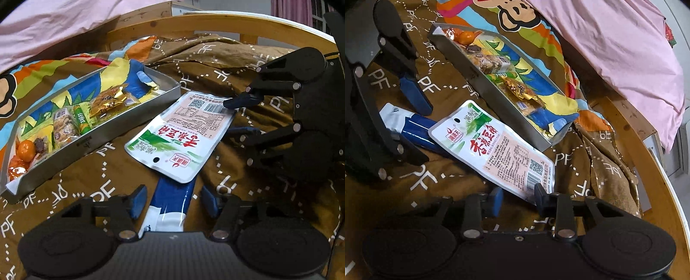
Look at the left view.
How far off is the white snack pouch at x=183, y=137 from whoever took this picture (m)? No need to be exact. That's 0.19 meters.
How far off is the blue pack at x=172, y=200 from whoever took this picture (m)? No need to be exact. That's 0.15 meters.
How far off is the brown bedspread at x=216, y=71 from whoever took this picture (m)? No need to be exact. That's 0.25 meters.
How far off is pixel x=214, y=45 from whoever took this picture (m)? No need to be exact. That's 0.26 meters.
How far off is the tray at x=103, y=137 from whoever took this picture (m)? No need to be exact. That's 0.21 meters.
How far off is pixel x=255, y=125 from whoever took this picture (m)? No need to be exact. That's 0.20 meters.
